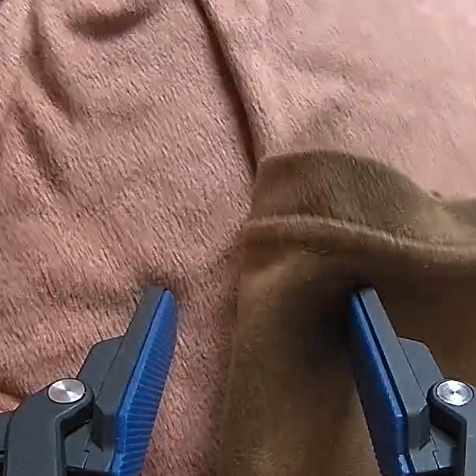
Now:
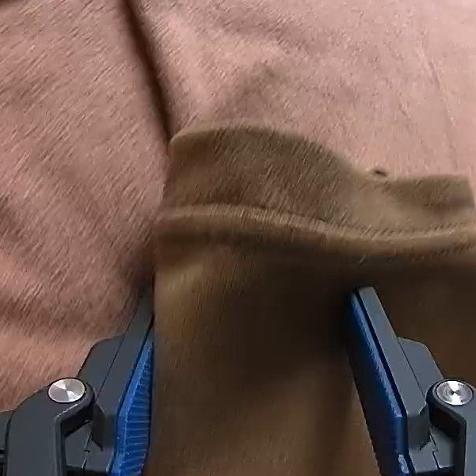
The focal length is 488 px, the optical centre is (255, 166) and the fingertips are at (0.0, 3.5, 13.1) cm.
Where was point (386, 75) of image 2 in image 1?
[438, 110]
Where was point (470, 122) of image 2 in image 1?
out of view
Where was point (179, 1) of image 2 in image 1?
[259, 43]
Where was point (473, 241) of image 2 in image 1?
out of view
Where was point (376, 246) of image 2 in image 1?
[438, 256]
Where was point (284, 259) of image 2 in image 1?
[354, 263]
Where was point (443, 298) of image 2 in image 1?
out of view
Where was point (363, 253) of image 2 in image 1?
[425, 261]
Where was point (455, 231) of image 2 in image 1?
out of view
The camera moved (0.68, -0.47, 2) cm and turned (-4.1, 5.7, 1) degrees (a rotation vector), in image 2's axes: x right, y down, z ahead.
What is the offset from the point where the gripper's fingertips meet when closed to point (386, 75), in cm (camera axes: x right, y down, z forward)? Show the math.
Same point in image 1: (438, 110)
Lens distortion: too large to triangulate
Depth by eye ≈ 17.6 cm
Right of the camera ≈ 4.9 cm
Down from the camera ≈ -3.4 cm
Offset = (right, down, depth) − fingertips = (4.9, -3.4, 17.6) − (0.0, 3.5, 13.1) = (4.9, -6.9, 4.5) cm
Would closing now pinch that exact spot? no
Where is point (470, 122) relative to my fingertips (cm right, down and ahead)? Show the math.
Same point in image 1: out of view, so can't triangulate
Depth by eye ≈ 20.2 cm
Right of the camera ≈ 9.6 cm
Down from the camera ≈ -2.0 cm
Offset = (right, down, depth) − fingertips = (9.6, -2.0, 20.2) − (0.0, 3.5, 13.1) = (9.6, -5.5, 7.1) cm
Would closing now pinch that exact spot? no
